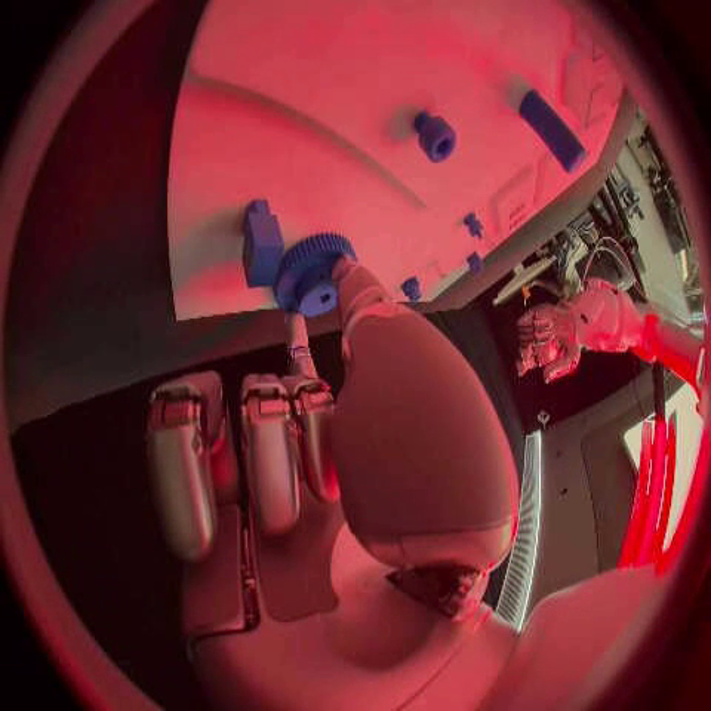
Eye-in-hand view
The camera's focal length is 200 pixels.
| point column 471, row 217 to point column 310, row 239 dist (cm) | 15.5 |
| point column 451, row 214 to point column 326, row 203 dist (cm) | 11.7 |
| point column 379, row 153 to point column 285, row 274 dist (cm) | 7.0 |
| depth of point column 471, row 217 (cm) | 15.1 |
